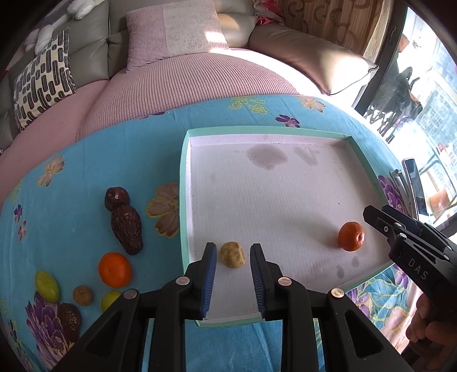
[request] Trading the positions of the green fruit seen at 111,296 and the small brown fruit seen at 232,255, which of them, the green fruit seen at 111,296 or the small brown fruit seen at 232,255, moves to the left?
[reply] the small brown fruit
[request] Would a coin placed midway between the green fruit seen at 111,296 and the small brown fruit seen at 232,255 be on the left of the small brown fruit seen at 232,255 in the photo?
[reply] yes
